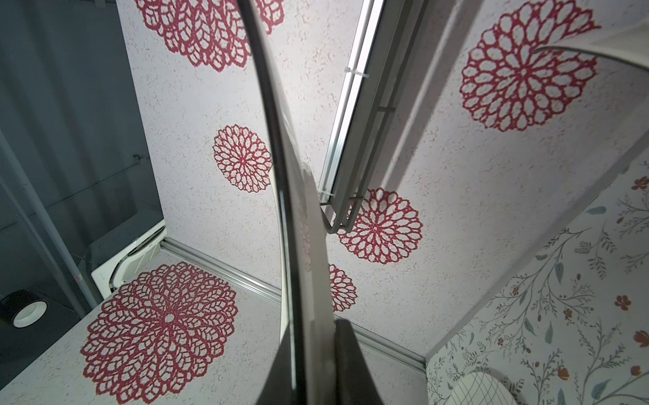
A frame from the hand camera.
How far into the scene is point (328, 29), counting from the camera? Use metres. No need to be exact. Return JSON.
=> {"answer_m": 0.41}
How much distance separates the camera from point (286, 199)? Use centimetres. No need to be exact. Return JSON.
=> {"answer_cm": 6}
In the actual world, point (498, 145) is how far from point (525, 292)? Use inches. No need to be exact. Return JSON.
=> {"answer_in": 10}
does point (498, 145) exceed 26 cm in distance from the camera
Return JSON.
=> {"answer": true}
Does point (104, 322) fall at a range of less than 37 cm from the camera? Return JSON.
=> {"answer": false}
